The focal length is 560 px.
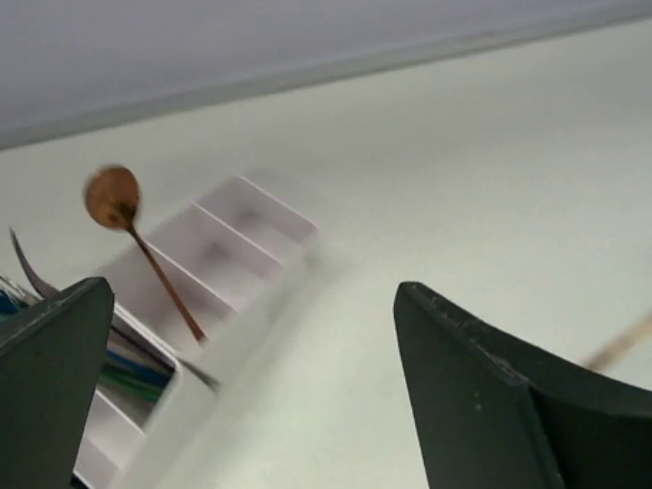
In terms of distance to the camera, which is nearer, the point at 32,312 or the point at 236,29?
the point at 32,312

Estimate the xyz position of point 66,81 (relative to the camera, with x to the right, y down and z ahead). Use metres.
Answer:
(-0.267, -0.168, 0.545)

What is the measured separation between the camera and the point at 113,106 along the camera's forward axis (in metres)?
0.574

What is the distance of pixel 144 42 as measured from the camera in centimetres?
52.0

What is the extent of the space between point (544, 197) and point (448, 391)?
44.8cm

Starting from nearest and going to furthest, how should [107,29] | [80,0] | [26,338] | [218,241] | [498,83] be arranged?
[26,338], [218,241], [80,0], [107,29], [498,83]

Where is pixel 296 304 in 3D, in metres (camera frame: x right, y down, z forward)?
(-0.027, 0.052, 0.486)

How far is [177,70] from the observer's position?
0.564 metres

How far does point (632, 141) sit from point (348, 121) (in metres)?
0.261

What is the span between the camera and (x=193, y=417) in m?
0.399

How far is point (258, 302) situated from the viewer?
38.4 cm

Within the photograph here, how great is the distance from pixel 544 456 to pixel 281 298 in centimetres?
37.6

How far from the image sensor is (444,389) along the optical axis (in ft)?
0.365

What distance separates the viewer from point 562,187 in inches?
20.49

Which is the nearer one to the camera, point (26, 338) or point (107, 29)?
point (26, 338)

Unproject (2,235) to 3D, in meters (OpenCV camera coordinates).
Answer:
(-0.319, -0.008, 0.520)

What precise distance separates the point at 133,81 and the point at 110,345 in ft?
1.031

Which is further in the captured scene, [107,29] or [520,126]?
[520,126]

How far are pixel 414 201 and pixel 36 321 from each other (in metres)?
0.441

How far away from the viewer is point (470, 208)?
20.29 inches

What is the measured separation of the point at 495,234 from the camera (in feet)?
1.660

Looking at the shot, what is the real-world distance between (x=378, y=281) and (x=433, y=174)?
4.60 inches

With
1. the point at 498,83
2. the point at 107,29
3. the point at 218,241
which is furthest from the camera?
the point at 498,83
